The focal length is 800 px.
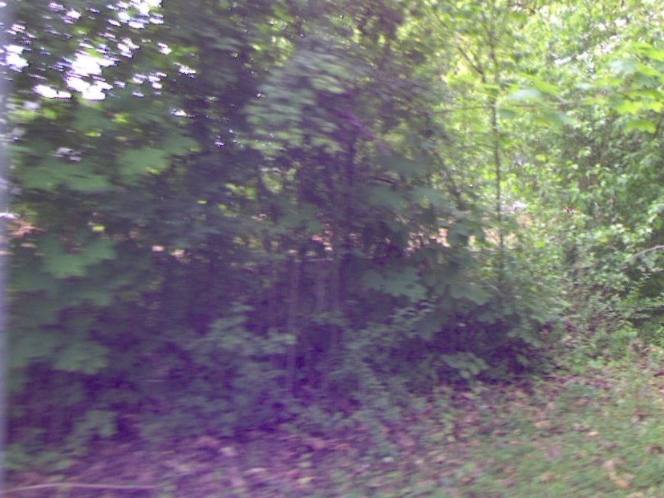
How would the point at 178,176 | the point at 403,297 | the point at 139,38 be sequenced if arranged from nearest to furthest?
the point at 139,38 → the point at 178,176 → the point at 403,297

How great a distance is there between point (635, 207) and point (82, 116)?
5.59 metres

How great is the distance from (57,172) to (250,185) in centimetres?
164

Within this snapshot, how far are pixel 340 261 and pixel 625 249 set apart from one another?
13.2 feet

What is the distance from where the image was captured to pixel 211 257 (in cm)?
412

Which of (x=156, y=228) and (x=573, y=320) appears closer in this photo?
(x=156, y=228)

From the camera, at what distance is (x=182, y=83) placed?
385cm

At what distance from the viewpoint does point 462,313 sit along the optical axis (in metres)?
6.92

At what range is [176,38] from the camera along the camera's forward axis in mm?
3553

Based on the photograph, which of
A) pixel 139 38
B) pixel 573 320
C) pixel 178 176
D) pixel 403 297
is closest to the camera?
pixel 139 38

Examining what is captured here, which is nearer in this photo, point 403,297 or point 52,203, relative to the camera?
point 52,203

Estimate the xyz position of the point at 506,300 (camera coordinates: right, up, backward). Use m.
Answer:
(1.24, -0.34, -5.87)

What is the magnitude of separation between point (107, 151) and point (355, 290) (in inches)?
79.1

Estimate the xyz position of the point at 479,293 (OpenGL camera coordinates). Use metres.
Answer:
(1.04, -0.30, -5.84)

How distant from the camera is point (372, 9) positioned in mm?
4512

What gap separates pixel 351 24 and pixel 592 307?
11.5ft

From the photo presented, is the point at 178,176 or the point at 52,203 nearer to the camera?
the point at 52,203

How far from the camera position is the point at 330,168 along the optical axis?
447cm

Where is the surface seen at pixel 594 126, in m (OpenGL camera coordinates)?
(2.87, 1.32, -8.98)

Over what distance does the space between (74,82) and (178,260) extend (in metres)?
1.04

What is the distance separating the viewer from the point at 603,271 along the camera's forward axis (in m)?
7.73

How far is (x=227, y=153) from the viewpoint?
13.4ft

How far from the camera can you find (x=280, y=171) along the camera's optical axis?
494cm
